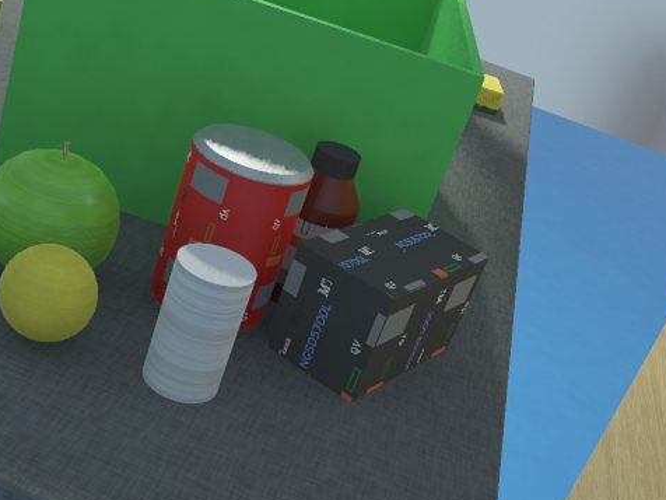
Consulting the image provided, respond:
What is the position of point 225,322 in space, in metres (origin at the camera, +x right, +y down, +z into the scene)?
(-0.056, 0.038, 0.551)

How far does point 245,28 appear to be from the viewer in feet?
2.26

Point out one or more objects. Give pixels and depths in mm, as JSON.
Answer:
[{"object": "cylinder", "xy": [197, 322], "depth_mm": 546}, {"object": "ball", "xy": [48, 293], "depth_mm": 542}, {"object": "box", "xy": [372, 301], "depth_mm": 601}]

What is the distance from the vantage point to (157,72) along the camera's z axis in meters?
0.70

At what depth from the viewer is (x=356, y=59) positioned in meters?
0.69

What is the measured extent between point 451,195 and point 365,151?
29.6 centimetres

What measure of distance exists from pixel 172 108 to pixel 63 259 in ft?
0.64

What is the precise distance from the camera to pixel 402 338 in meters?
0.64

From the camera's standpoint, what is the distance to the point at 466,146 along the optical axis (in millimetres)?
1154

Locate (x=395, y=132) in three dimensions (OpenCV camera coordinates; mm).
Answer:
(41, -77, 712)

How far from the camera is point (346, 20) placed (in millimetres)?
1077

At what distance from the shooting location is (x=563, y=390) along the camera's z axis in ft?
9.24

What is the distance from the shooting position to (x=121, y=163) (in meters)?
0.73
